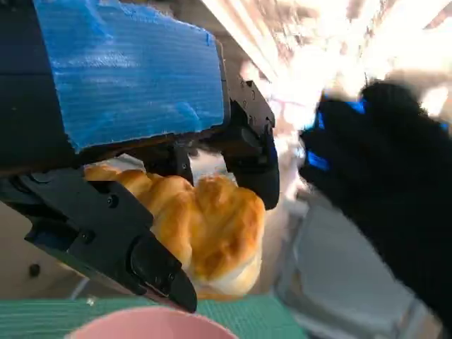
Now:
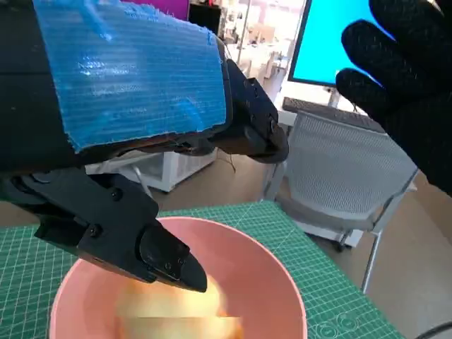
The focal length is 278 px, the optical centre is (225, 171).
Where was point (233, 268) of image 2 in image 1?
out of view
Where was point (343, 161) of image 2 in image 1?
[358, 257]
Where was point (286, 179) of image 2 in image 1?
[298, 273]
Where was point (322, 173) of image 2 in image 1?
[336, 269]
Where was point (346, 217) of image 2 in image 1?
[365, 322]
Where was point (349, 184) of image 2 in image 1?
[366, 284]
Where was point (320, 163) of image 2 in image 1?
[334, 258]
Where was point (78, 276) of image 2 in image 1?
out of view
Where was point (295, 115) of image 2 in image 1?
[307, 207]
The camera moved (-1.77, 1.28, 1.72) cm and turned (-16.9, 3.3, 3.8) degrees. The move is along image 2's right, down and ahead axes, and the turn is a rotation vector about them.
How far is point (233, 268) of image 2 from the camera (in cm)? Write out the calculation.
In image 1: out of view, so can't triangulate
Depth ≈ 31.7 cm
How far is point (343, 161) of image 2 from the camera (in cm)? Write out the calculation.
In image 1: (358, 257)
Lens distortion: small
Without the rotation = (358, 257) rotated by (16.9, -3.3, -3.8) degrees = (336, 164)
Parallax in x = 336 − 343 = -7 px, too small to triangulate
Depth ≈ 99.3 cm
